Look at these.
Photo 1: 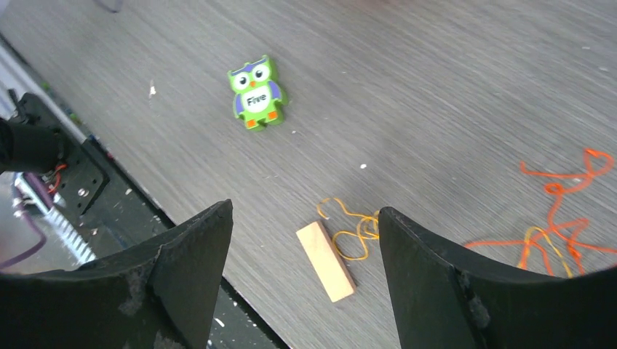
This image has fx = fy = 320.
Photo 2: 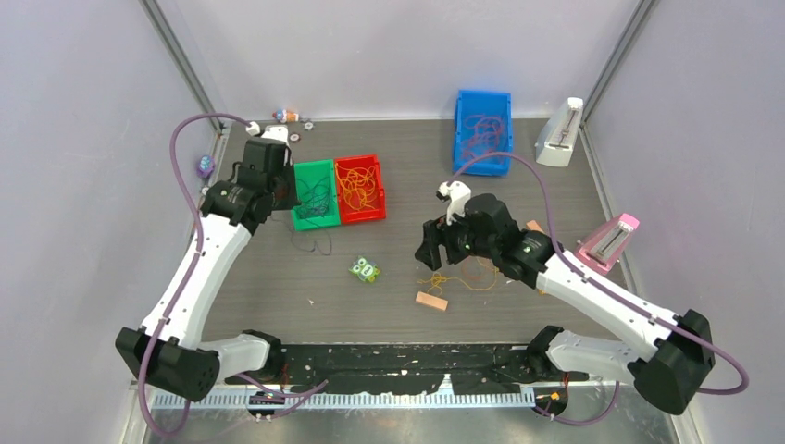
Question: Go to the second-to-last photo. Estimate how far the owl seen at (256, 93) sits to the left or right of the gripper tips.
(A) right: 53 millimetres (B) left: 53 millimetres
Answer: (B)

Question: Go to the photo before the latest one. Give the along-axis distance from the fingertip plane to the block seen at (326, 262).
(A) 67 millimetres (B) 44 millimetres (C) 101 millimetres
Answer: (B)

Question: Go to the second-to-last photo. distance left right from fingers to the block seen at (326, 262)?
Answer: right: 18 millimetres

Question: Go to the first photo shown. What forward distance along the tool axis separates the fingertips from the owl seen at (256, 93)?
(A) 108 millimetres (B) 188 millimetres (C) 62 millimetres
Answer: (B)

